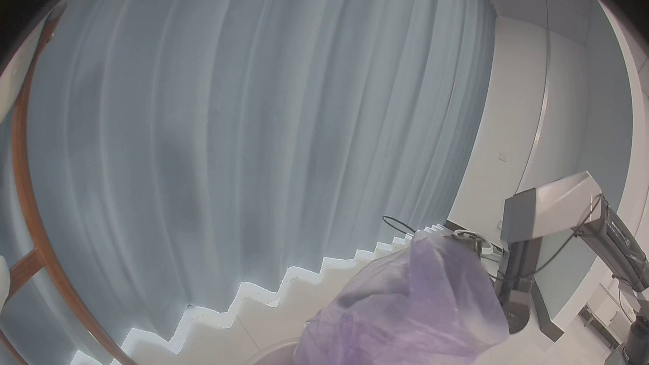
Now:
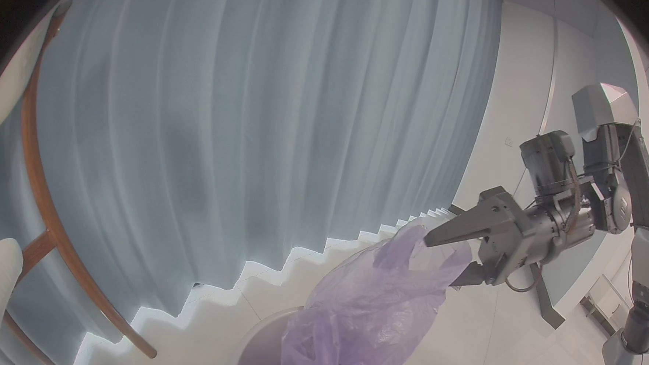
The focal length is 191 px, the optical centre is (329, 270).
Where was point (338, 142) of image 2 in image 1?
[335, 162]
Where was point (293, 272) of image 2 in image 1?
[289, 293]
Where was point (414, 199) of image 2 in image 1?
[410, 216]
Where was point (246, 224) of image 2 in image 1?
[241, 245]
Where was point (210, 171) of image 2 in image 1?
[204, 191]
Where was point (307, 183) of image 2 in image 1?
[304, 202]
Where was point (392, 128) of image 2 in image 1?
[389, 147]
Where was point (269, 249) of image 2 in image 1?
[264, 270]
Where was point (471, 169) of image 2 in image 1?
[466, 185]
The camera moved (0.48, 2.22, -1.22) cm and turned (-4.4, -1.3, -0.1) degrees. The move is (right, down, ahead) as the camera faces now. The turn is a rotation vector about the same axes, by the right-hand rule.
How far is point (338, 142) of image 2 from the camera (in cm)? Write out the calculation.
In image 1: (335, 162)
Lens distortion: too large to triangulate
Estimated depth ≈ 52.7 cm
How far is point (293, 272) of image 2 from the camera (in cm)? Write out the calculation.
In image 1: (289, 293)
Lens distortion: small
Without the rotation = (289, 293) rotated by (4.4, 1.3, 0.1) degrees = (294, 278)
Disparity in y = 278 − 272 = 6 px, too small to triangulate
Estimated depth ≈ 72.0 cm
